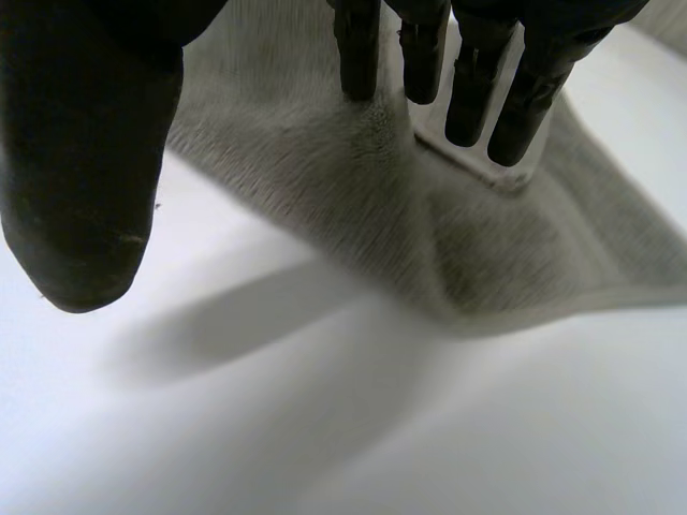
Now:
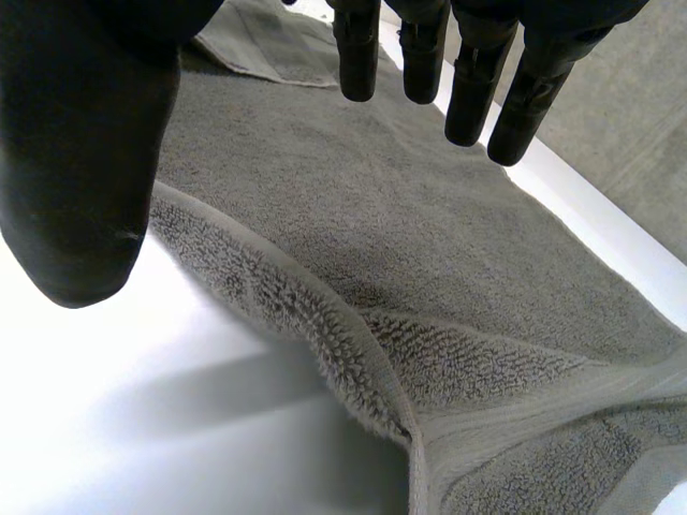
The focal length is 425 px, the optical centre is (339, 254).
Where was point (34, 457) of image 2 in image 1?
[105, 336]
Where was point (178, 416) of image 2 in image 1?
[234, 290]
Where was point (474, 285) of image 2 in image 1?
hidden
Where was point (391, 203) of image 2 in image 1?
hidden
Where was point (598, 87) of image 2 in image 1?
out of view
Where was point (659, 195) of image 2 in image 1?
out of view
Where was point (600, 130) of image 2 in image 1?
out of view
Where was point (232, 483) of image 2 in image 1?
[298, 344]
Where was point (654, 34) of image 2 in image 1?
out of view
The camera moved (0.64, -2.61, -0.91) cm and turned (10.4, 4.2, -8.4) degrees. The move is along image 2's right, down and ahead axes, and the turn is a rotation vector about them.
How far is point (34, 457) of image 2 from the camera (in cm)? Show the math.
Match in image 1: (105, 336)
Lens distortion: small
Corrected for the turn = (105, 336) rotated by (-10.4, -4.2, 8.4) degrees = (34, 384)
Shift in y = 384 - 457 = -73 px
Pixels from centre = 384 - 254 = 130 px
Depth = (focal length * move down - pixels from centre * move ahead) / shift = (425 * (-2.61) - 130 * (-0.91)) / (-73) = (-1109.25 - (-118.3)) / (-73) = -990.95 / (-73) = 13.6 cm
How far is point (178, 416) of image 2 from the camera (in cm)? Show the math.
Match in image 1: (234, 290)
Lens distortion: small
Corrected for the turn = (234, 290) rotated by (-10.4, -4.2, 8.4) degrees = (186, 352)
Shift in y = 352 - 416 = -64 px
Pixels from centre = 352 - 254 = 98 px
Depth = (focal length * move down - pixels from centre * move ahead) / shift = (425 * (-2.61) - 98 * (-0.91)) / (-64) = (-1109.25 - (-89.18)) / (-64) = -1020.07 / (-64) = 15.9 cm
